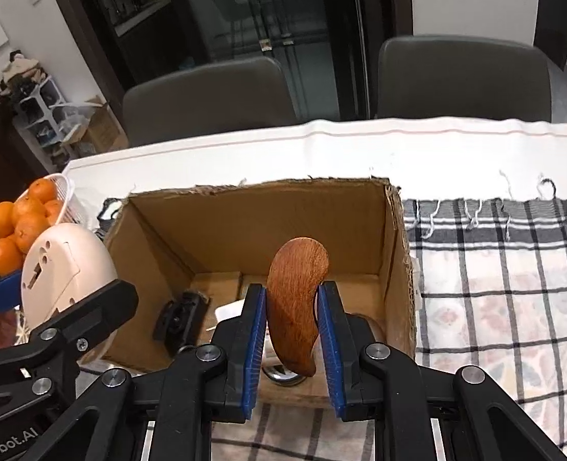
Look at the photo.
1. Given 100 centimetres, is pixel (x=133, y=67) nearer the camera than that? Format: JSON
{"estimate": false}
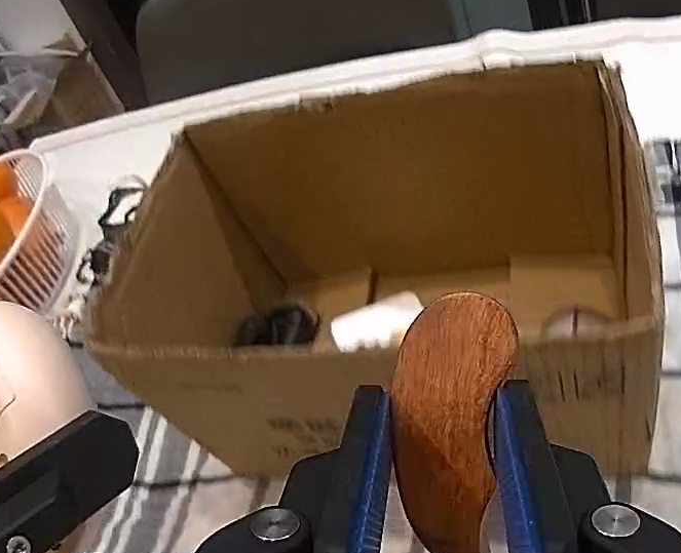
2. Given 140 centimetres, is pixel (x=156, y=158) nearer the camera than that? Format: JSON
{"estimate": true}
